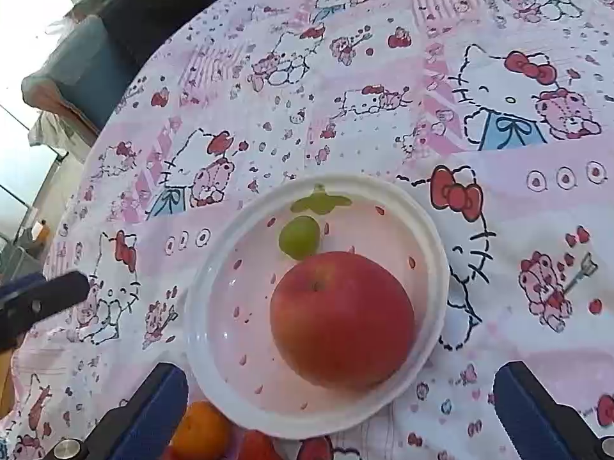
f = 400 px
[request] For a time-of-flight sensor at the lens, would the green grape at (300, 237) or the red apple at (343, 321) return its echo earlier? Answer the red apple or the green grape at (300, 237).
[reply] the red apple
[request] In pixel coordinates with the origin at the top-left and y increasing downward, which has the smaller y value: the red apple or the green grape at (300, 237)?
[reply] the green grape
